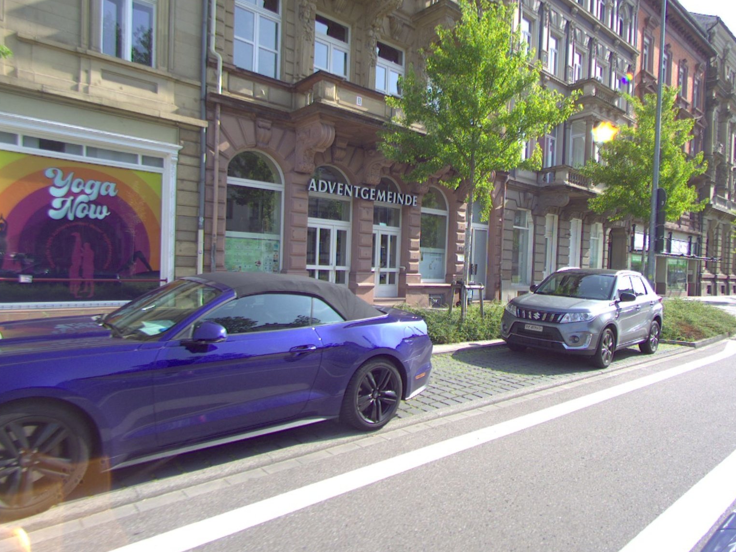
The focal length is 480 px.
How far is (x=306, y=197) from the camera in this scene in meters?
14.9

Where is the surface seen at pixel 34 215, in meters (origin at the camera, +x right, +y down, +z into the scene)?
(-6.52, -1.14, 9.30)

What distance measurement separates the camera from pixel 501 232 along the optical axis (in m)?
18.6

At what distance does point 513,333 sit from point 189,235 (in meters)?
7.34

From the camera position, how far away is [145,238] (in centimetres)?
1061

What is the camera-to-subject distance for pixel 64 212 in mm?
9602

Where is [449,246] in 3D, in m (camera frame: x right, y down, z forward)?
(2.93, -1.02, 17.15)

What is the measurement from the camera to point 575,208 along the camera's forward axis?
70.5ft

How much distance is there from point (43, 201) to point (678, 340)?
14063 mm

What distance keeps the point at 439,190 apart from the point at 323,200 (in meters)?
4.47

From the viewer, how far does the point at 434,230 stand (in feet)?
58.8

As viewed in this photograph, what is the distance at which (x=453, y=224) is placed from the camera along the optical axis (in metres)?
17.1

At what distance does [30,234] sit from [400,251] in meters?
10.0

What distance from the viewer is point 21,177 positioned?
913cm

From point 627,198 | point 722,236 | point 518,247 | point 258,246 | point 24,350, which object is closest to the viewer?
point 24,350

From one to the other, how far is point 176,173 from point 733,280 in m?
44.0

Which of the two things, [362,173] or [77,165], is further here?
[362,173]

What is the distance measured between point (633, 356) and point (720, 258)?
35.6 meters

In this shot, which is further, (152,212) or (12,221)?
(152,212)

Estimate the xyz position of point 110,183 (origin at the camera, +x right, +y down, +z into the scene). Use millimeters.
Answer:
(-5471, -1895, 10122)

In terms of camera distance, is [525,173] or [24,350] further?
[525,173]

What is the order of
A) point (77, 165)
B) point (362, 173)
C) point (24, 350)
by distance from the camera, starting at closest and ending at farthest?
1. point (24, 350)
2. point (77, 165)
3. point (362, 173)

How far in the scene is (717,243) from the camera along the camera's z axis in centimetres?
3654
